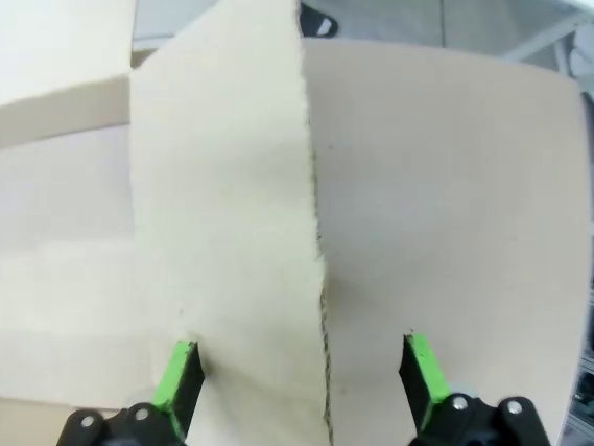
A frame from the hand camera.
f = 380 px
Input: Depth estimate for the spot at pixel [105, 25], please. [mm] Number only.
Output: 188
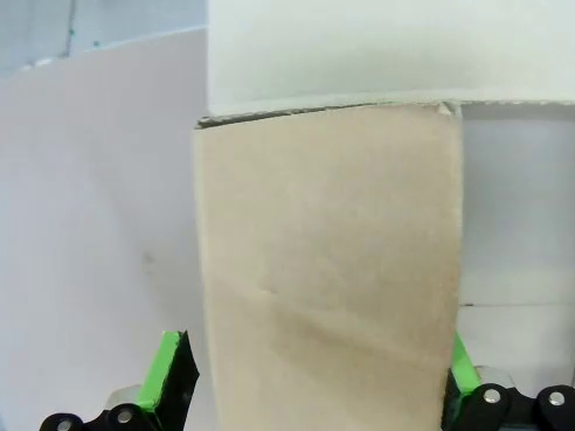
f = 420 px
Input: Depth estimate for the spot at pixel [200, 160], please. [mm] Number only.
Output: 185
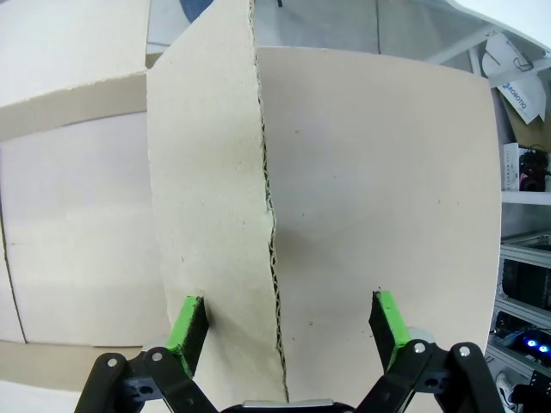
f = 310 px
Input: Depth estimate for the spot at pixel [112, 181], please. [mm] Number only.
Output: 283
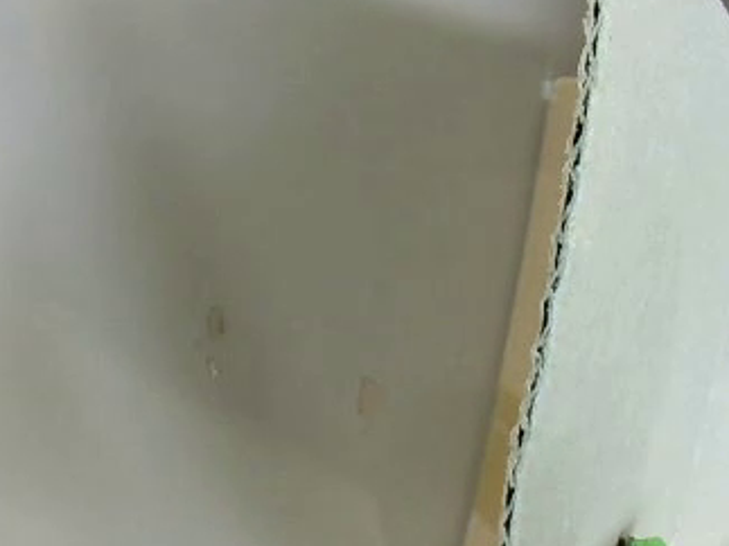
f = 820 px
Input: Depth estimate for the spot at pixel [285, 395], please. [mm] Number only.
Output: 267
